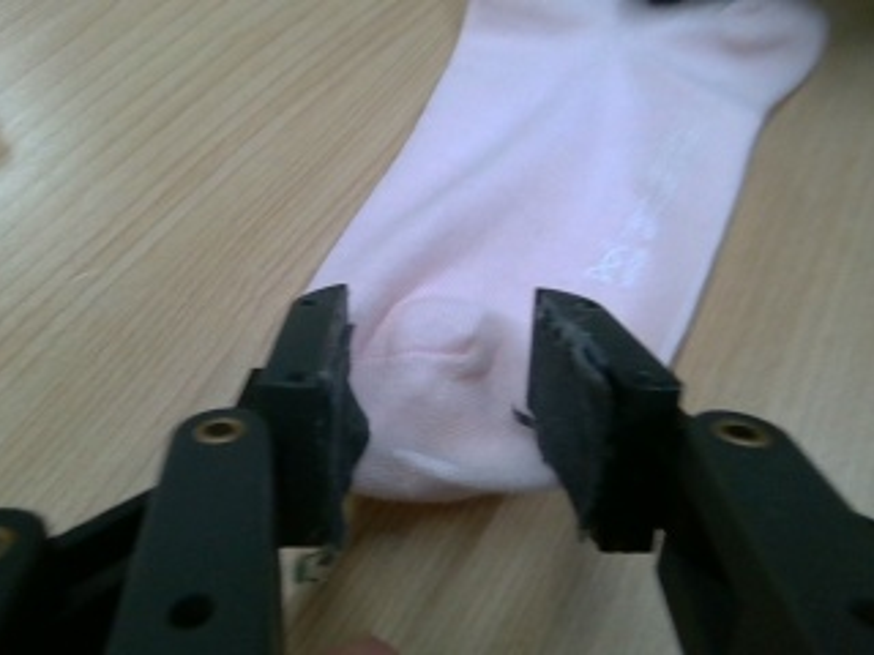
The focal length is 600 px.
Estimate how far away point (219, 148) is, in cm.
14.3
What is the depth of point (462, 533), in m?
0.102
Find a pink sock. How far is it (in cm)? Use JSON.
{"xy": [561, 184], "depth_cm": 13.7}
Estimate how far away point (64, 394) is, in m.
0.111
